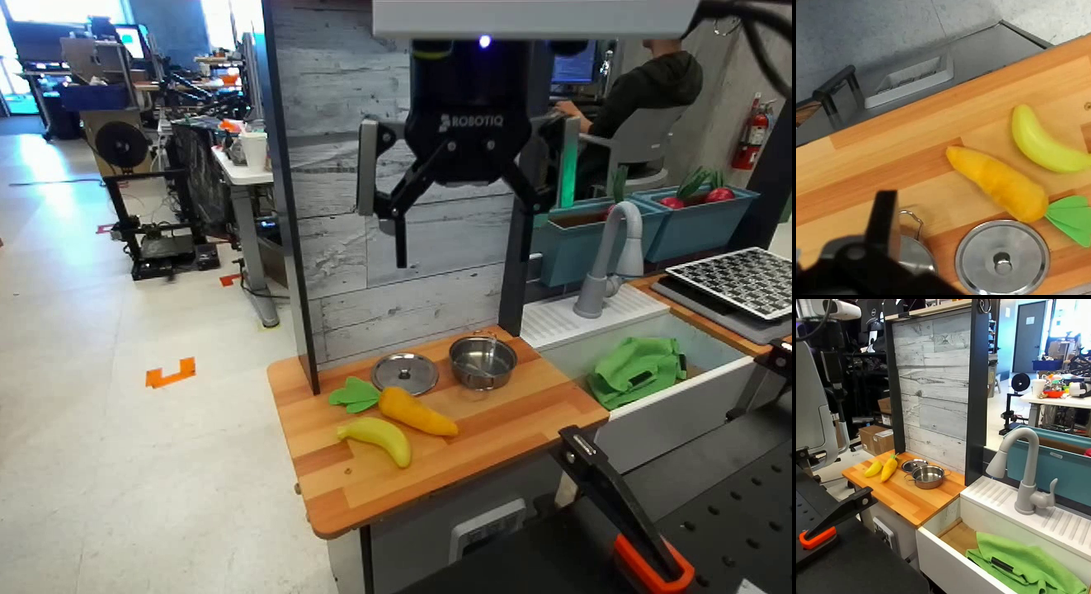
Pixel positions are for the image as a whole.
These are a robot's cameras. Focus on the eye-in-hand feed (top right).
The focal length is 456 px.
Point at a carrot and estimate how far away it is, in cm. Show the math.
Position in the image: (1006, 187)
Opposite edges: (947, 148), (1044, 213)
Size in pixels = sqrt((1044 - 947)^2 + (213 - 148)^2) = 117 px
Real size: about 10.7 cm
Depth = focal length * real size / size in pixels = 456 * 10.7 / 117 = 41.7 cm
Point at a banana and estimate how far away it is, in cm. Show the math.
Position in the image: (1046, 149)
Opposite edges: (1011, 120), (1085, 170)
Size in pixels = sqrt((1085 - 1011)^2 + (170 - 120)^2) = 89 px
Real size: about 8.4 cm
Depth = focal length * real size / size in pixels = 456 * 8.4 / 89 = 43.0 cm
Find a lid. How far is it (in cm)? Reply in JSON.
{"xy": [1003, 261], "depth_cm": 45.9}
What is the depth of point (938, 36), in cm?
93.7
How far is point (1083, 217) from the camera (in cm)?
43.6
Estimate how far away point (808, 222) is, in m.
0.470
